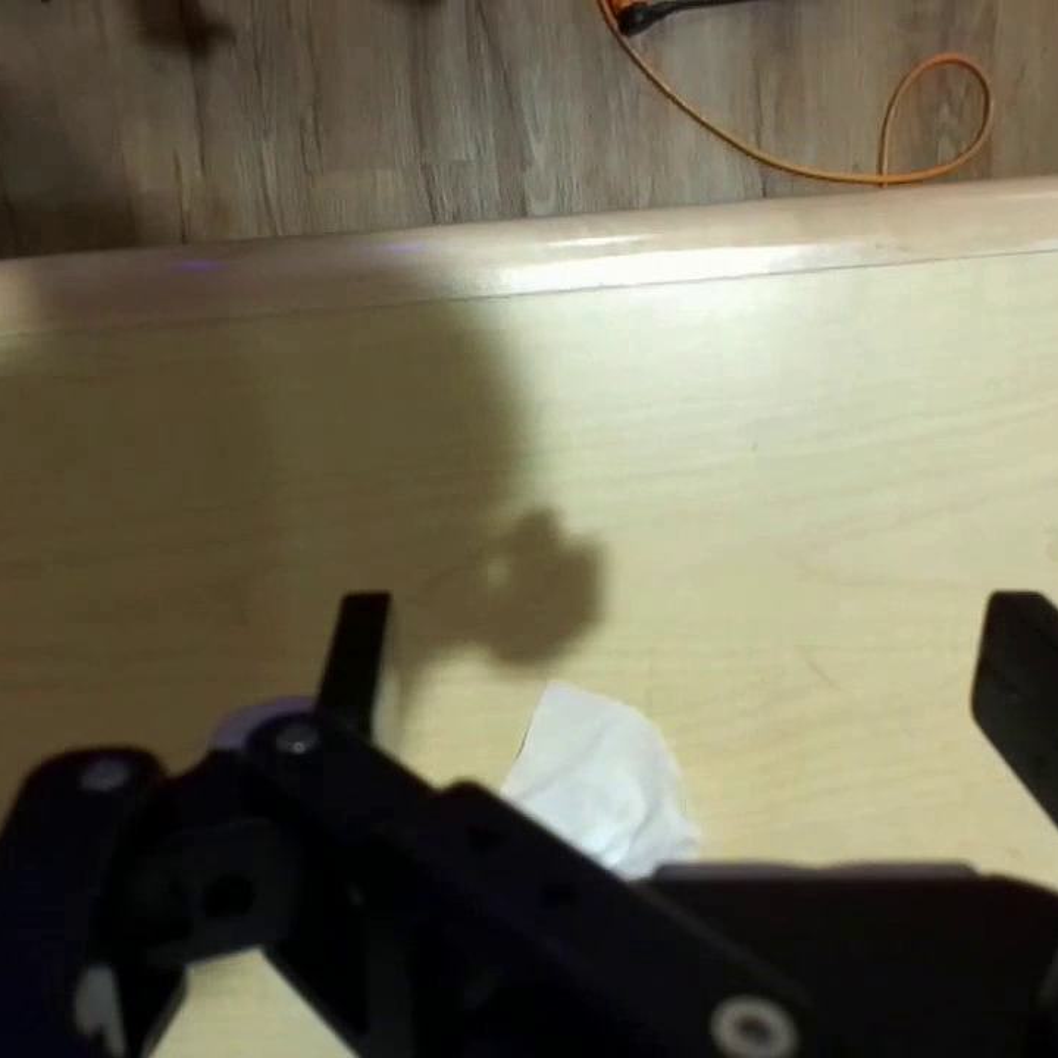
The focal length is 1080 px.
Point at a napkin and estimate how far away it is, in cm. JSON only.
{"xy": [604, 779], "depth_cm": 42.4}
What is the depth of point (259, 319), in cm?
38.4
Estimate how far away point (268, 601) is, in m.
0.403
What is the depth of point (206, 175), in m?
1.150
